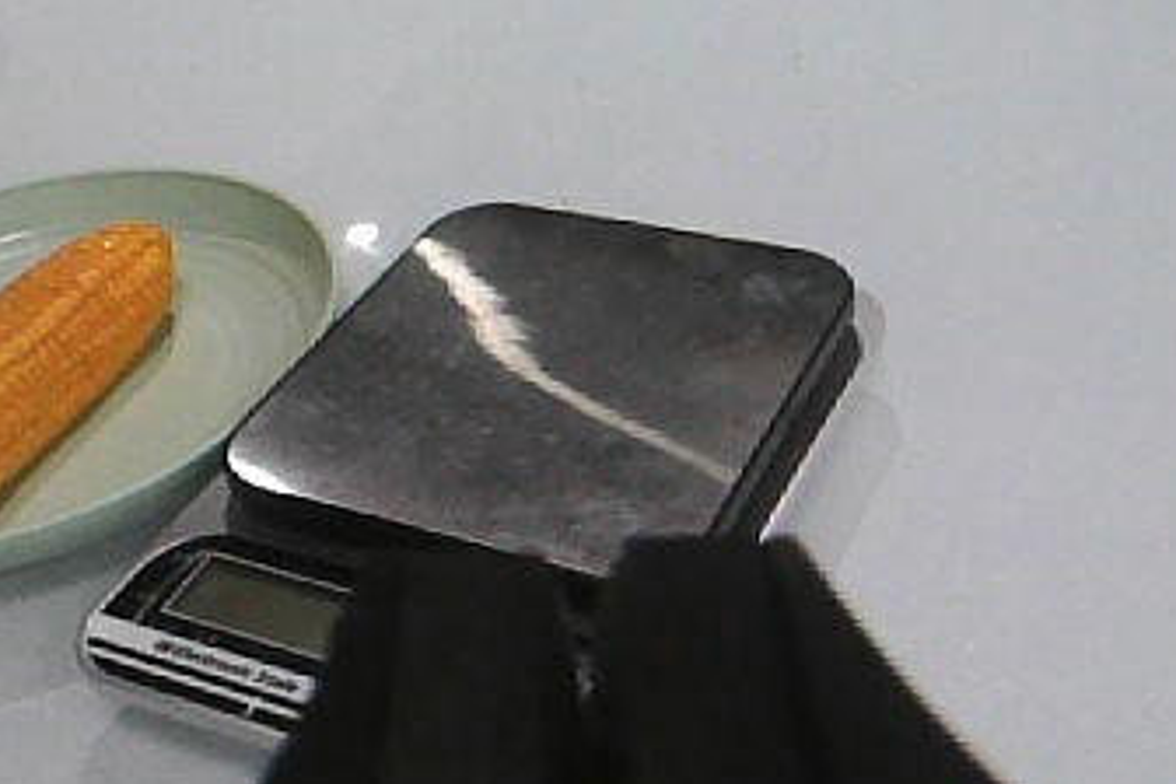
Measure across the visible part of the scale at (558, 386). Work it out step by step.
True size ≈ 22.4 cm
Opposite edges: (80, 657), (822, 257)
Size in pixels = sqrt((822 - 80)^2 + (657 - 257)^2) = 843 px
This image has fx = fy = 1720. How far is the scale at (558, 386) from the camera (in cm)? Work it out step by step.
Distance = focal length * true size / size in pixels = 1720 * 22.4 / 843 = 45.7 cm
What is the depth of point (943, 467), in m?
0.462
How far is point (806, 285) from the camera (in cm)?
47.6
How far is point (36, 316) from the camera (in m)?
0.506
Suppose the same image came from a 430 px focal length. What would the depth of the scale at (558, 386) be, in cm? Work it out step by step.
Distance = focal length * true size / size in pixels = 430 * 22.4 / 843 = 11.4 cm
